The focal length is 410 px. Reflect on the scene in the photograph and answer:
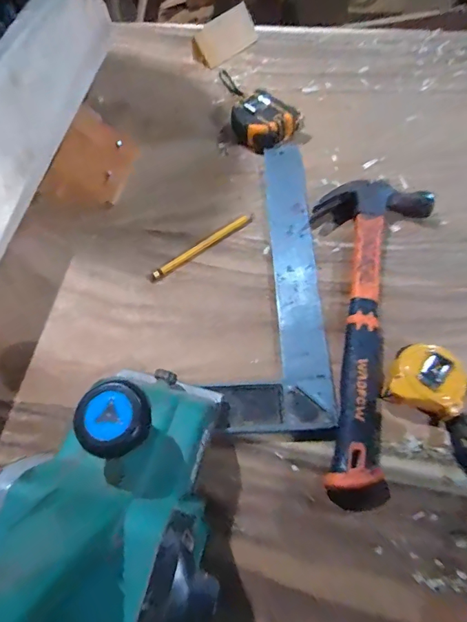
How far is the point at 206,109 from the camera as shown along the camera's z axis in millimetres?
569

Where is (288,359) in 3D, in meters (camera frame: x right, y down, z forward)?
(0.053, 0.046, 0.391)

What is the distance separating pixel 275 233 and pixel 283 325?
0.377 feet

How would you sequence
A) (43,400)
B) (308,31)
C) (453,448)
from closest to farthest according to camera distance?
(453,448), (43,400), (308,31)

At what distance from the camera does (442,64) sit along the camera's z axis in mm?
603

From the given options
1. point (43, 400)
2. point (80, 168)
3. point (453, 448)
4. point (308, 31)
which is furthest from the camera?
point (308, 31)

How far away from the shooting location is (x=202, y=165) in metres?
0.525

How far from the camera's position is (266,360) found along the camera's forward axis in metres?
0.397

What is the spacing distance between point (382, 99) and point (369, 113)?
3.7 centimetres

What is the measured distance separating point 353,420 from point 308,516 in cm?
8.6

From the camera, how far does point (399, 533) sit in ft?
1.069

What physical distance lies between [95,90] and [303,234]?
0.400 metres

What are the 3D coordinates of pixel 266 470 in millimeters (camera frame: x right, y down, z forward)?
(28, 137, 352)

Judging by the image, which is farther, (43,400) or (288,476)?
(43,400)

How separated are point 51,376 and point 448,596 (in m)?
0.378

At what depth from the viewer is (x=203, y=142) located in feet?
1.785

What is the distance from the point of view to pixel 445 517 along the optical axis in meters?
0.329

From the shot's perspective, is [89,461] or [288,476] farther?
[288,476]

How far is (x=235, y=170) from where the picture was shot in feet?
1.700

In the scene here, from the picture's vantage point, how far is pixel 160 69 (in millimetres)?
628

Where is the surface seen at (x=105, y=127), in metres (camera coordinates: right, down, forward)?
(-0.159, -0.227, 0.507)

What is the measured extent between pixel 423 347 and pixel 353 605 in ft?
0.693

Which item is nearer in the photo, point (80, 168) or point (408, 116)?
point (80, 168)
